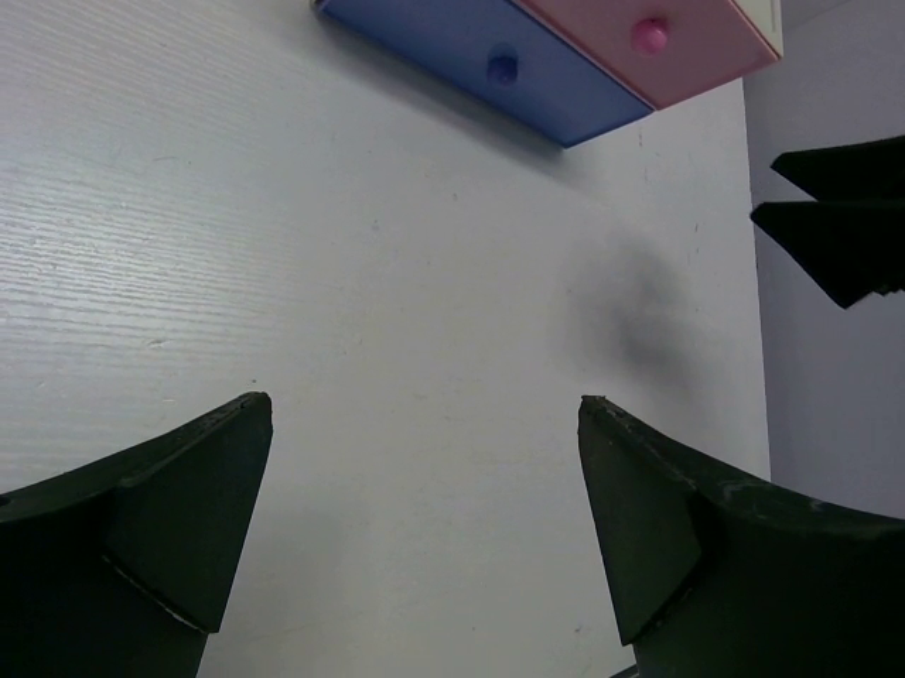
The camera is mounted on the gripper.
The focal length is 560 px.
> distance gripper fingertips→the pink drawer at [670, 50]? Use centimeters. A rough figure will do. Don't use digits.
Twenty-nine centimetres
